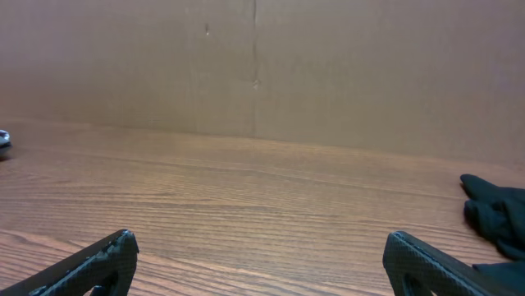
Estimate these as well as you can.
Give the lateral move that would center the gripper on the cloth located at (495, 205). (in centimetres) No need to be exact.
Roughly 32 centimetres to the right for the cloth located at (495, 205).

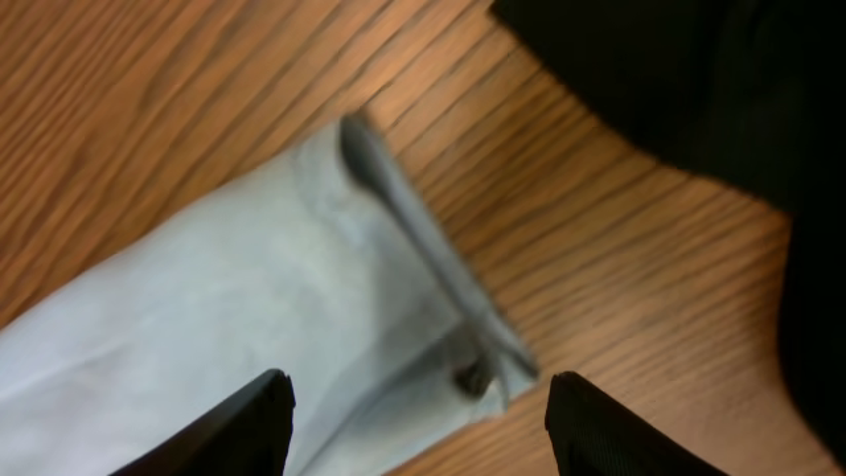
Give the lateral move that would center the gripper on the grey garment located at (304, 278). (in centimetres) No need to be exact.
Roughly 5 centimetres to the left for the grey garment located at (304, 278).

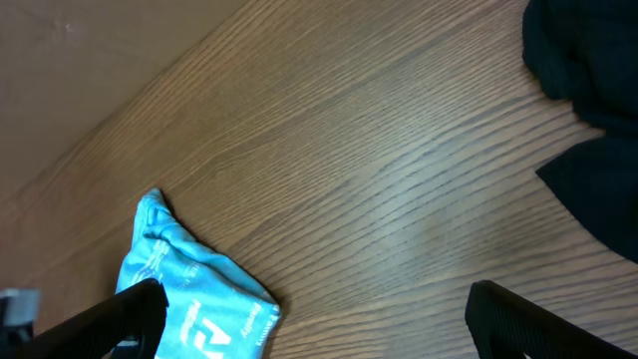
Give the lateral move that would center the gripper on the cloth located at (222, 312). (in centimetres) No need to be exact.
Roughly 11 centimetres to the left for the cloth located at (222, 312).

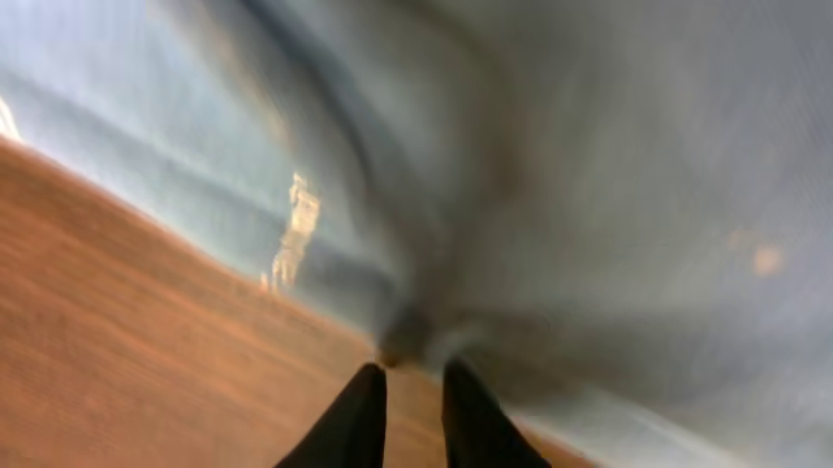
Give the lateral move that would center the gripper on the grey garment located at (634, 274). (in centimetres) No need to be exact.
Roughly 4 centimetres to the right for the grey garment located at (634, 274).

